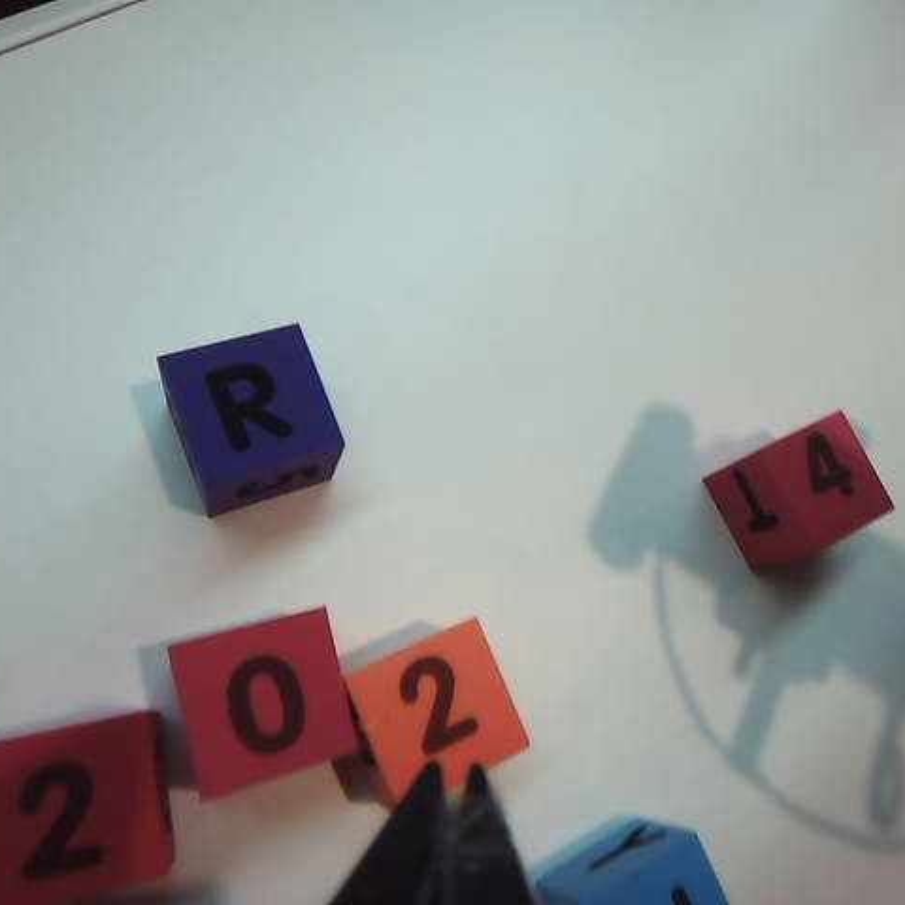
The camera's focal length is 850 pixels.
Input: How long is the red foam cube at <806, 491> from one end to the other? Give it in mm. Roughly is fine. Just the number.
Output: 69
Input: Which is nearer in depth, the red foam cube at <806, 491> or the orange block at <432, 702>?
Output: orange block
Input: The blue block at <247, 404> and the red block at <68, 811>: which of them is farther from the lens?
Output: blue block
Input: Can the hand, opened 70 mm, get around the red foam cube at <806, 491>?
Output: Yes.
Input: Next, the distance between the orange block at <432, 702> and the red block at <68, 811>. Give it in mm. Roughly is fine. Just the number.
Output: 112
